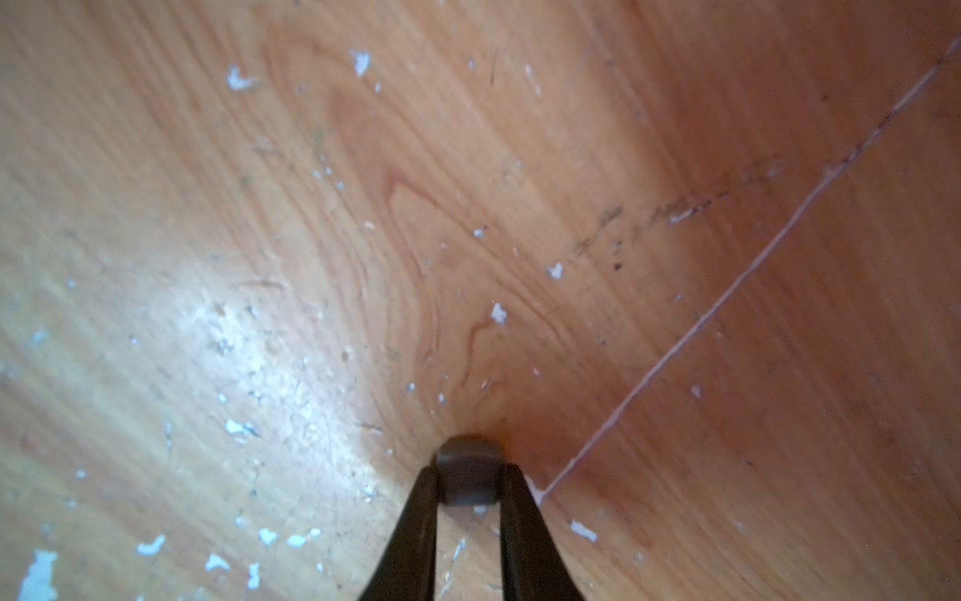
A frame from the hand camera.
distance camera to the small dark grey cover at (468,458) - 9 cm.
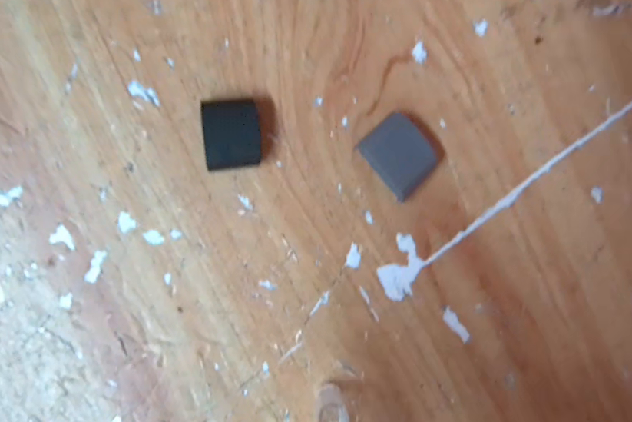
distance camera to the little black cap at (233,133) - 13 cm.
